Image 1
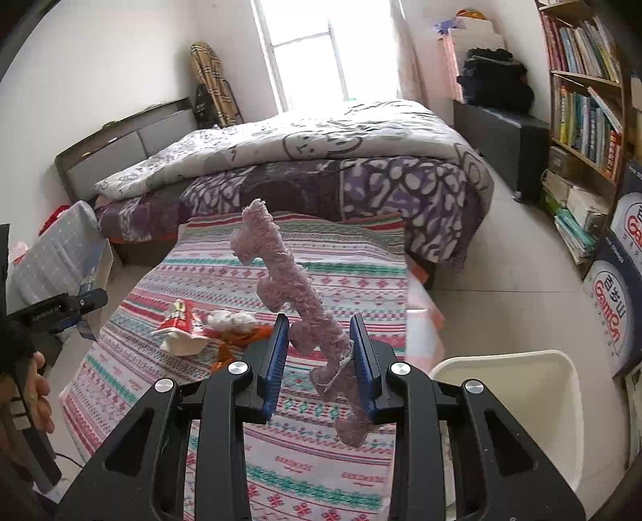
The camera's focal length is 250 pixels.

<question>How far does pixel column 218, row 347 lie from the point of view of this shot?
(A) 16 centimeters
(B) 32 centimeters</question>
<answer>B</answer>
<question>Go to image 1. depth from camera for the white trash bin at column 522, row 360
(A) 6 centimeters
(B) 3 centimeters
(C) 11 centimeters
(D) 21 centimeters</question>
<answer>D</answer>
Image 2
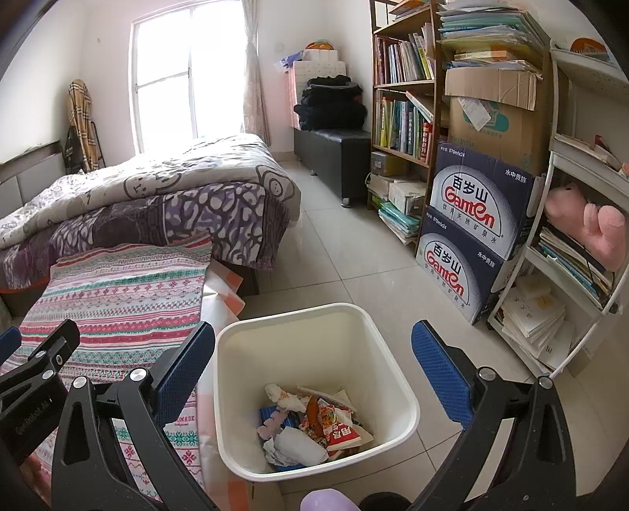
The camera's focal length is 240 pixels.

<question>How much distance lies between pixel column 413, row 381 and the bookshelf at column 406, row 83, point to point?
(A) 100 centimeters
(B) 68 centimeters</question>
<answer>A</answer>
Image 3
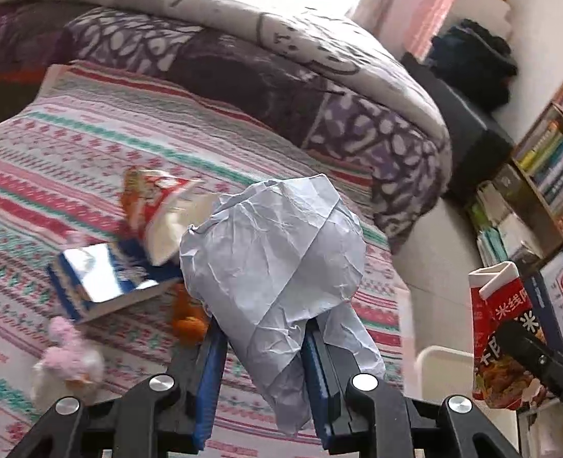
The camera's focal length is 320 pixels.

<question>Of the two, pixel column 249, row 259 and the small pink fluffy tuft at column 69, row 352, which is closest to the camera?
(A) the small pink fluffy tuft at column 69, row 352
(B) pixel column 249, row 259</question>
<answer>B</answer>
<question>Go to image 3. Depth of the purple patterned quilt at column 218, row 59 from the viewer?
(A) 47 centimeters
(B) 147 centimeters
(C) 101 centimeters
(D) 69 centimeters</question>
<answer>A</answer>
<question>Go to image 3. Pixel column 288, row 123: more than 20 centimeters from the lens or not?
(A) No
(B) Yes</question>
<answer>B</answer>
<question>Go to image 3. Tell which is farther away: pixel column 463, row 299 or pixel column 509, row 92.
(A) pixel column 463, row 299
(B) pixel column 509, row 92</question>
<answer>B</answer>
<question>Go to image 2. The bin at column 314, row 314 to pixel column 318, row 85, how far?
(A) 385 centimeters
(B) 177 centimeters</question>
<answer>B</answer>
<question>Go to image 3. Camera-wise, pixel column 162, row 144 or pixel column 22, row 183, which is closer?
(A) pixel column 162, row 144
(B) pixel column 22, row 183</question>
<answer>B</answer>
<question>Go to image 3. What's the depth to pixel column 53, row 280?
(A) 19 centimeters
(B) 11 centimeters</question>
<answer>A</answer>
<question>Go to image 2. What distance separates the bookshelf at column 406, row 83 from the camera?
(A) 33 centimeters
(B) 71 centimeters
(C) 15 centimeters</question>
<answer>B</answer>
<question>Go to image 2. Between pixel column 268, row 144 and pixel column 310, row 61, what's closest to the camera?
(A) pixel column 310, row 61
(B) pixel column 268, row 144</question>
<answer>A</answer>
